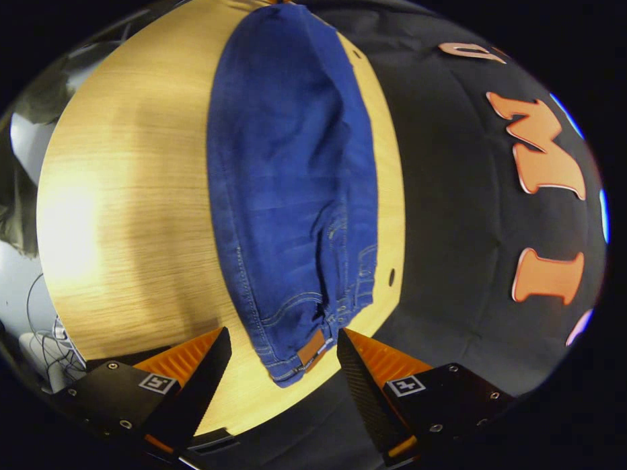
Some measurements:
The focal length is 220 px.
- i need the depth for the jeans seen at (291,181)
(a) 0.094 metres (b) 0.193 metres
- (b)
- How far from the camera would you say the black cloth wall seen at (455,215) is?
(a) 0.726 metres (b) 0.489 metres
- (b)
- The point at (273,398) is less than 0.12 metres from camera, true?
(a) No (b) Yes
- (a)
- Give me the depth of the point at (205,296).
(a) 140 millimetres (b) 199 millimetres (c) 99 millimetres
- (a)
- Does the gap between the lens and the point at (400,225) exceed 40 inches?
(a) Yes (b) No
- (b)
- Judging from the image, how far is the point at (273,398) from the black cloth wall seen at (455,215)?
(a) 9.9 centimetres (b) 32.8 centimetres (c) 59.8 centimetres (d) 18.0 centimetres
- (c)
